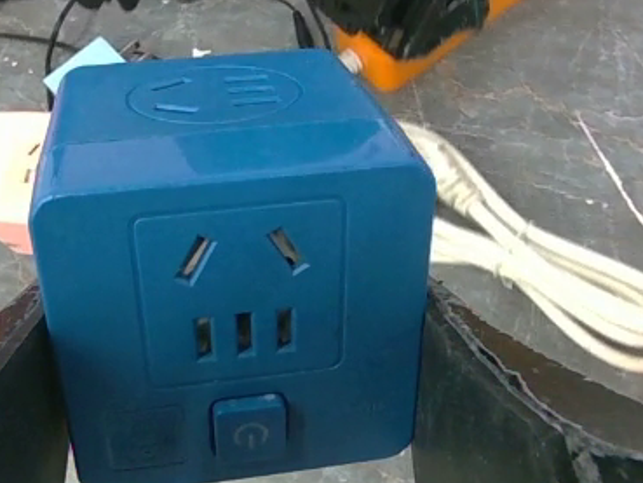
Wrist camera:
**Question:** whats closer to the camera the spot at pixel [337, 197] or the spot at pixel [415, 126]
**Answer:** The spot at pixel [337, 197].

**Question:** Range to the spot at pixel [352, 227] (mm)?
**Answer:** About 112 mm.

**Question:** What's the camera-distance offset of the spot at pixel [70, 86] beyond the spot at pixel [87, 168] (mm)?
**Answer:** About 25 mm.

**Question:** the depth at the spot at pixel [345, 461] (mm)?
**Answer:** About 133 mm.

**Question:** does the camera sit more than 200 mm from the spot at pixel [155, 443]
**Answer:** No.

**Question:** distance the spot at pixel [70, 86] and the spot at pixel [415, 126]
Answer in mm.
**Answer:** About 289 mm.

